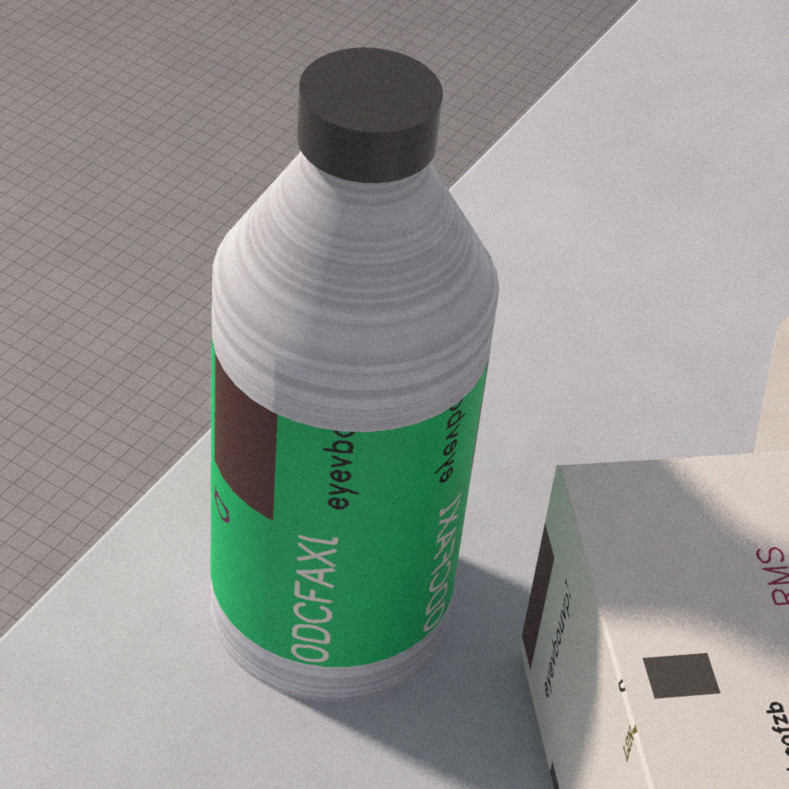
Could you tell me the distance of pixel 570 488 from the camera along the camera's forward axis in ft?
1.41

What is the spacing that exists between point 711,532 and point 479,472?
0.400 feet

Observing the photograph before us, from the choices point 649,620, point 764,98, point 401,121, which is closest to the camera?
point 401,121

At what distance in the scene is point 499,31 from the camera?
219.8 cm

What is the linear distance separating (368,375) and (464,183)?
254 millimetres

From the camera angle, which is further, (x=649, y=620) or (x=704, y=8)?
(x=704, y=8)

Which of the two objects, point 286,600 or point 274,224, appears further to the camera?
point 286,600

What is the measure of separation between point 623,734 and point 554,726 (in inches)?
2.53

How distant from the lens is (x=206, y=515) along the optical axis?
515 millimetres

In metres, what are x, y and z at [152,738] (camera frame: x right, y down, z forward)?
(-0.062, 0.088, 0.461)

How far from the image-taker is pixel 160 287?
1.82m

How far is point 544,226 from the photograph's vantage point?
61.9 cm

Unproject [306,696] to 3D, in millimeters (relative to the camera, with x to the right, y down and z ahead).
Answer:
(-23, 79, 473)

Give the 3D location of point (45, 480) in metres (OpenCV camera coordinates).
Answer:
(-0.315, 0.078, 1.631)

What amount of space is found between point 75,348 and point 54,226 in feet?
0.61

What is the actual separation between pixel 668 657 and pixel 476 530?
129mm

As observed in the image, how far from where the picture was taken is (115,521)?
1.60 m

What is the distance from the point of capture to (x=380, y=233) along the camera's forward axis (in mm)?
382

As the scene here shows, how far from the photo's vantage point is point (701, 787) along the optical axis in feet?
1.23

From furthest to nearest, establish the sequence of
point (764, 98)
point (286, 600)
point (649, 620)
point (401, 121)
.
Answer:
point (764, 98) → point (286, 600) → point (649, 620) → point (401, 121)

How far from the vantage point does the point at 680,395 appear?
565mm

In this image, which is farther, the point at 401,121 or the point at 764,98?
the point at 764,98

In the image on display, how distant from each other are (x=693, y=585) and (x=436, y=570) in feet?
0.23
